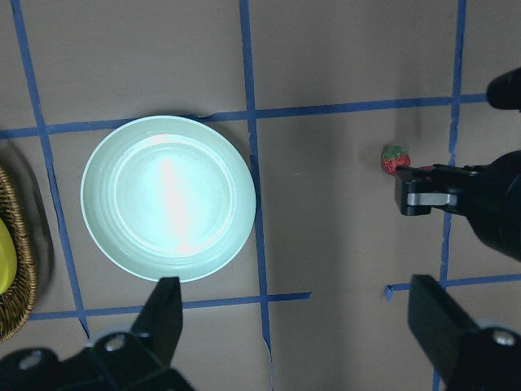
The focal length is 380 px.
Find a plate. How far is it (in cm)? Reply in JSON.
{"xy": [168, 191], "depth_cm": 44.9}
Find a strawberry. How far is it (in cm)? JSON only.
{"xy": [395, 156], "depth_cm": 43.0}
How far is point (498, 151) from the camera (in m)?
0.461
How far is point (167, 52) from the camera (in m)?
0.415
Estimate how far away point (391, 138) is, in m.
0.451
